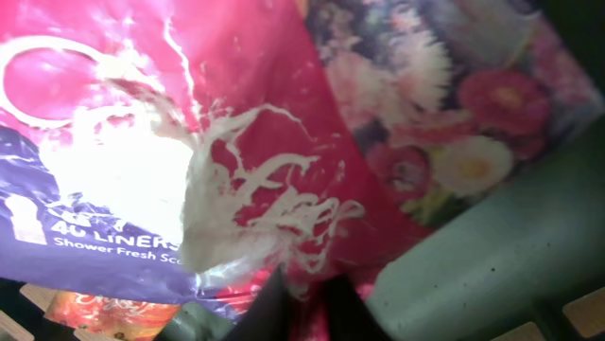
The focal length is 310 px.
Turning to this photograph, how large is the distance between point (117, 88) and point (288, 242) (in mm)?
50

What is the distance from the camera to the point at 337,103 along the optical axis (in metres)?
0.07

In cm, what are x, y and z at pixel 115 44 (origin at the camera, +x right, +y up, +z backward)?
(-3.5, 2.4, -5.7)

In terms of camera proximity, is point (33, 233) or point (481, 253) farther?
point (481, 253)

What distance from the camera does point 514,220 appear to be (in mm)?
118

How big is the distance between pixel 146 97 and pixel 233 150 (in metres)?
0.02

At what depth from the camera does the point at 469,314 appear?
0.13 m

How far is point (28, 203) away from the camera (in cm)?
7.3

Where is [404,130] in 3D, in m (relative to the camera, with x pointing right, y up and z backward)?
(0.022, 0.009, -0.069)

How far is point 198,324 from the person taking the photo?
18.2cm

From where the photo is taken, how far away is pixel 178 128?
6.3cm

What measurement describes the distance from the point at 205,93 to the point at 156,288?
66mm

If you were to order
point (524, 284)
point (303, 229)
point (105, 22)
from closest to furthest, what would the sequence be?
point (105, 22), point (303, 229), point (524, 284)

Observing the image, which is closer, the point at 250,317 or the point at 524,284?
the point at 250,317

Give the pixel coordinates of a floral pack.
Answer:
(444, 123)

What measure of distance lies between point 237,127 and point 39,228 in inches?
2.37

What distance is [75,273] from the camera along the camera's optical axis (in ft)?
0.29

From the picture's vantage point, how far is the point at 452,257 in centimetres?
13.1
